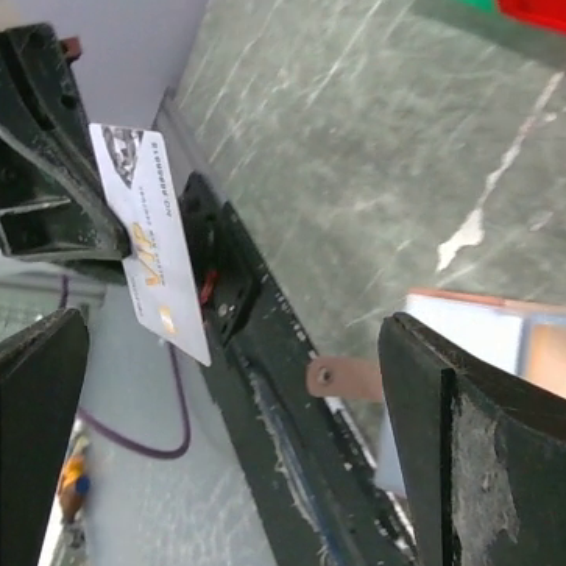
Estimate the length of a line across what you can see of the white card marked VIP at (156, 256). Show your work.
Real size ≈ 8.4 cm
Endpoints: (124, 126), (179, 347)
Size in pixels = sqrt((179 - 124)^2 + (347 - 126)^2) = 228 px
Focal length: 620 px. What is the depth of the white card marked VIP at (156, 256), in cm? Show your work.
Distance from the camera = focal length * real size / size in pixels = 620 * 8.4 / 228 = 22.8 cm
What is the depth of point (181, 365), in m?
0.586
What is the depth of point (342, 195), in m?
0.407
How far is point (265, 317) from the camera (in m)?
0.464
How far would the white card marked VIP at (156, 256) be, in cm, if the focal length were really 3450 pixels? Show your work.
Distance from the camera = focal length * real size / size in pixels = 3450 * 8.4 / 228 = 127.1 cm
